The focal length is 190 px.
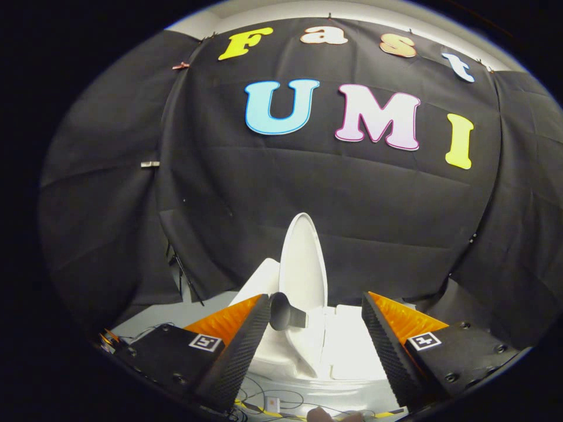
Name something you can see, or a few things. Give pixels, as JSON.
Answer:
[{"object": "white oval plastic toilet lid", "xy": [303, 264]}]

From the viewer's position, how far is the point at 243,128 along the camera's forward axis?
84.1 centimetres

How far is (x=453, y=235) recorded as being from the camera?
2.309 feet

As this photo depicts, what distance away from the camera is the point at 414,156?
0.66 metres

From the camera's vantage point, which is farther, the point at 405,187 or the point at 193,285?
the point at 193,285

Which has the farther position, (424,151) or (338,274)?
(338,274)

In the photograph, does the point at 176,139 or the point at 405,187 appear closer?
the point at 405,187

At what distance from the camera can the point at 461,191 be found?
0.62m

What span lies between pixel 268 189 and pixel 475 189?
1.11 meters

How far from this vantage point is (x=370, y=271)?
3.028 ft

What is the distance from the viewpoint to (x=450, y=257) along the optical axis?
0.75m

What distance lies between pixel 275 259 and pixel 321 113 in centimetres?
91.4

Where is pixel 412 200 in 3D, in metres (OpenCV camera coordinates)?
(0.609, -0.063, 0.732)

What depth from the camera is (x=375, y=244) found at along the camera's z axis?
86.3cm

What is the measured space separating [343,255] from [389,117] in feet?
2.73

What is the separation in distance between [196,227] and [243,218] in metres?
0.35

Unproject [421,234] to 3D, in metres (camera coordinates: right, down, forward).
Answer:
(0.708, 0.141, 0.767)

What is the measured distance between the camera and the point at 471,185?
22.86 inches
